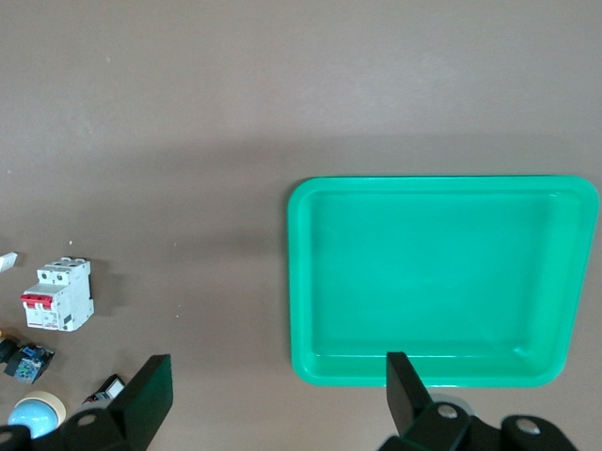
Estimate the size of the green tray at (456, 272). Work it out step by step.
True span ≈ 33.1 cm
Edge pixels: (290, 282), (583, 280)
Span in the image = sqrt((583 - 290)^2 + (282 - 280)^2) = 293 px
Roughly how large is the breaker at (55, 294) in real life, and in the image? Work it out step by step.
True span ≈ 8.1 cm
Edge pixels: (53, 261), (59, 329)
Span in the image = sqrt((59 - 53)^2 + (329 - 261)^2) = 68 px
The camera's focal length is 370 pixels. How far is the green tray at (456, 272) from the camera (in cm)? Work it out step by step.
Distance from the camera = focal length * true span / span in the image = 370 * 33.1 / 293 = 41.8 cm
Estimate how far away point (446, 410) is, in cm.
10.3
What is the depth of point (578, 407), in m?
0.485
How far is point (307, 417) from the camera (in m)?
0.505
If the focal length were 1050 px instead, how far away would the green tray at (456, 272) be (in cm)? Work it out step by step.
Distance from the camera = focal length * true span / span in the image = 1050 * 33.1 / 293 = 118.6 cm
